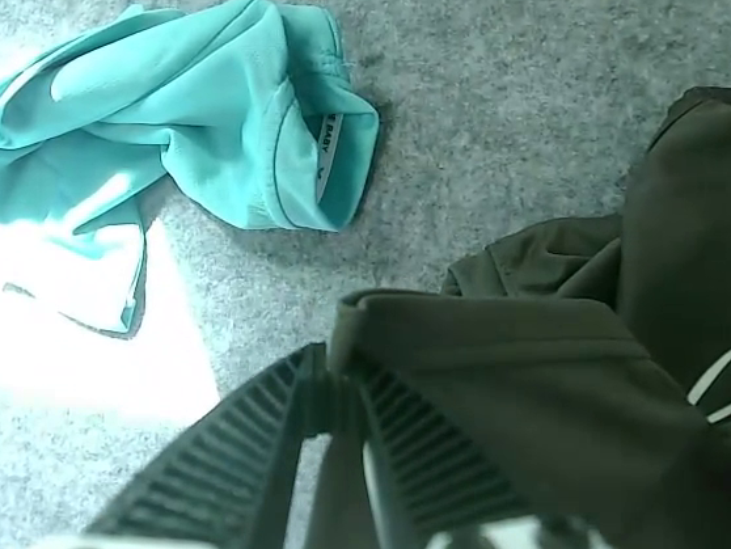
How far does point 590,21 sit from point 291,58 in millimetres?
136

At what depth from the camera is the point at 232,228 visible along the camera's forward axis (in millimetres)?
279

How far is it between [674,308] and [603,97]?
0.323 feet

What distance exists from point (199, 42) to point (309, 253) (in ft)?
0.324

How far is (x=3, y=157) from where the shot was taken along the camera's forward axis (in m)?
0.294

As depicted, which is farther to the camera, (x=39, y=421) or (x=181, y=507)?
(x=39, y=421)

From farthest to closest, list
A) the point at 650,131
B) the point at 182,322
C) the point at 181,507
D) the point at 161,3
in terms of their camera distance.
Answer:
the point at 161,3 → the point at 182,322 → the point at 650,131 → the point at 181,507

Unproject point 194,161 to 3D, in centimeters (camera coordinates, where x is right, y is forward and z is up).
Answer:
(-7.5, 26.0, 5.0)

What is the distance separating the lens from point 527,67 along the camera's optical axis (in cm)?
26.6

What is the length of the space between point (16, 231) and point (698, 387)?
303 mm

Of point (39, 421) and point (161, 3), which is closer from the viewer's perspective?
point (39, 421)

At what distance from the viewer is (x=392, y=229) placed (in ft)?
0.861

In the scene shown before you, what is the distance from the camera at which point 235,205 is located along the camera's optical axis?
254 millimetres

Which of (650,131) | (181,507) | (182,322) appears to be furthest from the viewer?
(182,322)

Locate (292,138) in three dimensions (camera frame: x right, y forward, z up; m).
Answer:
(-0.028, 0.223, 0.052)

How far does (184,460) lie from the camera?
0.097m

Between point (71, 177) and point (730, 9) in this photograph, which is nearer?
point (730, 9)

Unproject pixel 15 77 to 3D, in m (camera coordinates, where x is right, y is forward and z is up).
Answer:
(-0.141, 0.237, 0.079)

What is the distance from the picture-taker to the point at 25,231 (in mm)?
283

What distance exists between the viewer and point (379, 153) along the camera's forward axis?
27.0cm

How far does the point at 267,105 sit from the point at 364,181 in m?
0.058

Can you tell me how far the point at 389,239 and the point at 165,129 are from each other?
0.358 ft

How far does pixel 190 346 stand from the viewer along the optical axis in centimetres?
27.2
